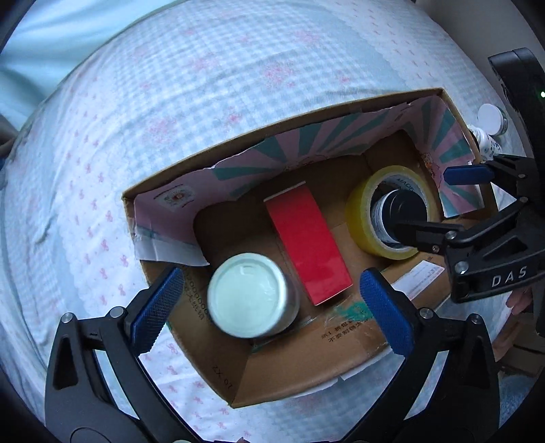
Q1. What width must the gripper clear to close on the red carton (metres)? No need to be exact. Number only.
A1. 0.04

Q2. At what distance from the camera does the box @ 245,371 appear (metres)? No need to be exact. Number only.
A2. 0.14

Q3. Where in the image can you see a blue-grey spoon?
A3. Not found

